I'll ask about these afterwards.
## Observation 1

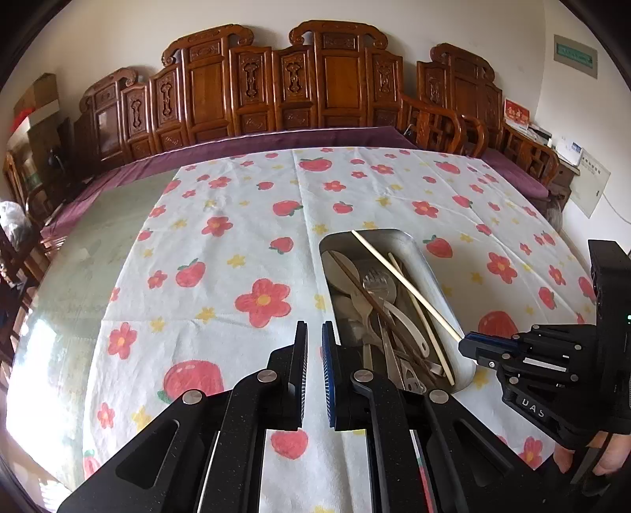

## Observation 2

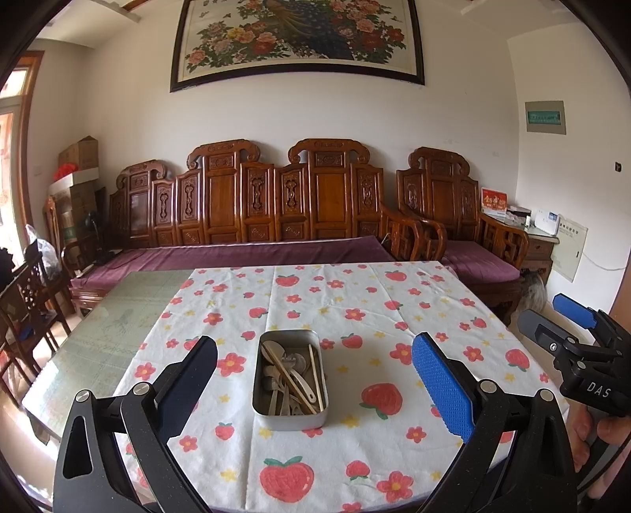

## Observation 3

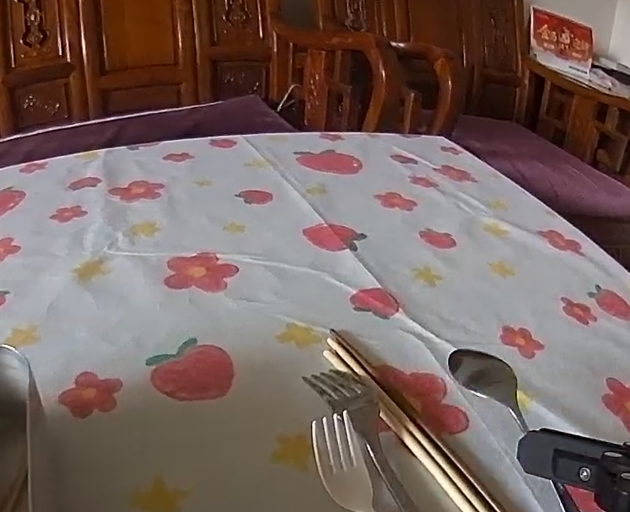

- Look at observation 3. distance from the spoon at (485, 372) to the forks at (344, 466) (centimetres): 8.3
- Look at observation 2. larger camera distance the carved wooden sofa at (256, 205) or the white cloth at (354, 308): carved wooden sofa
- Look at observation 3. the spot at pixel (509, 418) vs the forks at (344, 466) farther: spot at pixel (509, 418)
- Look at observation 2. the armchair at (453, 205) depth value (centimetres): 150.0
